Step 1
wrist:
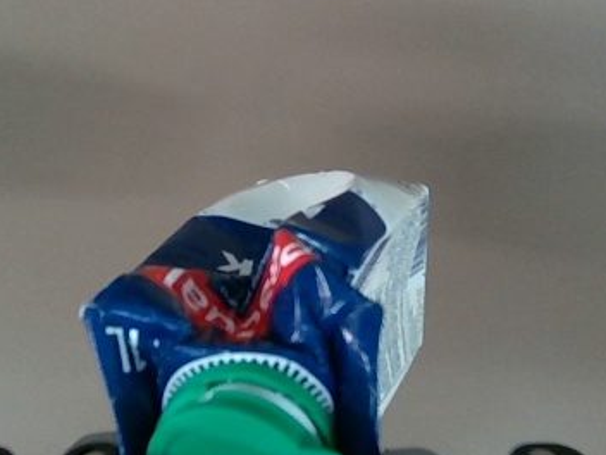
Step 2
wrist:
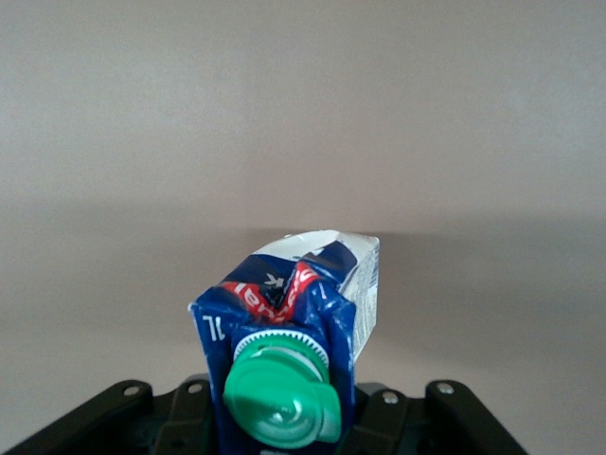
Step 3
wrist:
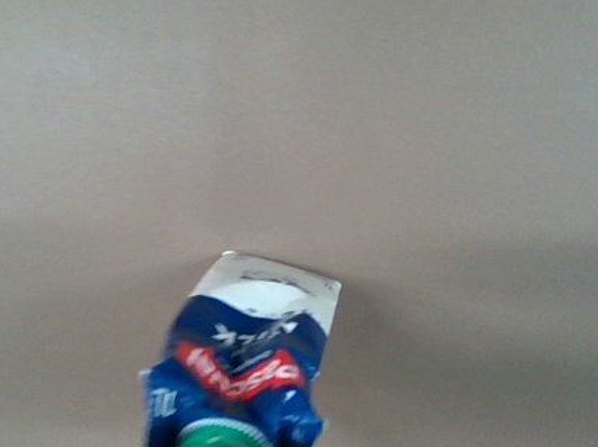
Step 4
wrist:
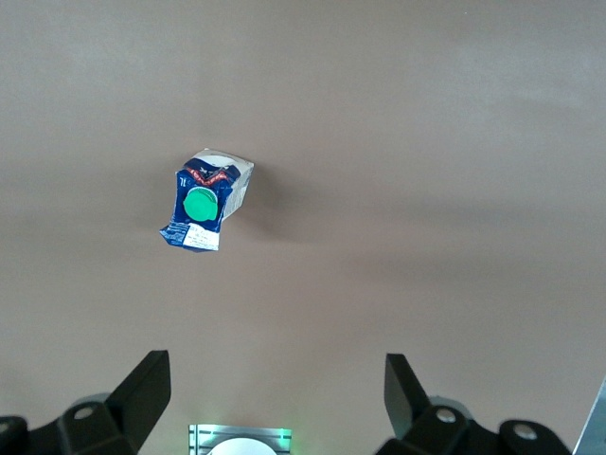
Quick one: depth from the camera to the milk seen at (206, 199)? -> about 367 mm
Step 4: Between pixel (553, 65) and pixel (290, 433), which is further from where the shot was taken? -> pixel (290, 433)
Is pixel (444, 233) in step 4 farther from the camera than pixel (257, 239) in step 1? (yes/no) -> yes
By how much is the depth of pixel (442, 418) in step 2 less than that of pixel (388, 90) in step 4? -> 420 mm
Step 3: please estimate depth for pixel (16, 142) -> about 353 mm
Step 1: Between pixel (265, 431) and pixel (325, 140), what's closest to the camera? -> pixel (265, 431)
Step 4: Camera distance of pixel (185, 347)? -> about 641 mm
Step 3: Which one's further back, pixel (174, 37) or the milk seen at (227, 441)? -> pixel (174, 37)
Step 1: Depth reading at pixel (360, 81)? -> about 470 mm
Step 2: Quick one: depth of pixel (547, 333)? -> about 300 mm
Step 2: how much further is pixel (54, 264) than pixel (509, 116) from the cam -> about 80 mm
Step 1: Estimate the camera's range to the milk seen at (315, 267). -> about 120 mm
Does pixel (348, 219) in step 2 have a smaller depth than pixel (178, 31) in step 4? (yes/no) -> yes
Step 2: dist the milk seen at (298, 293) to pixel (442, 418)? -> about 54 mm
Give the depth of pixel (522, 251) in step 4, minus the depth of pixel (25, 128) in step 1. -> 118 mm
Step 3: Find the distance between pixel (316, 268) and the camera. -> about 348 mm
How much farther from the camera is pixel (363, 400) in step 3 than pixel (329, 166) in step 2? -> 62 mm
